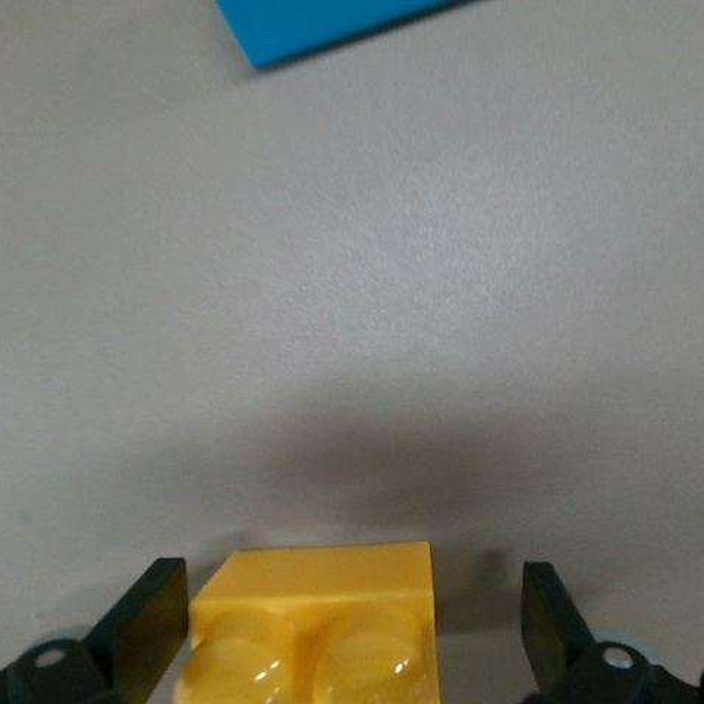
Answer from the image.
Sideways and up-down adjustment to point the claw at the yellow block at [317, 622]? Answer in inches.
left 0.3 inches, down 0.1 inches
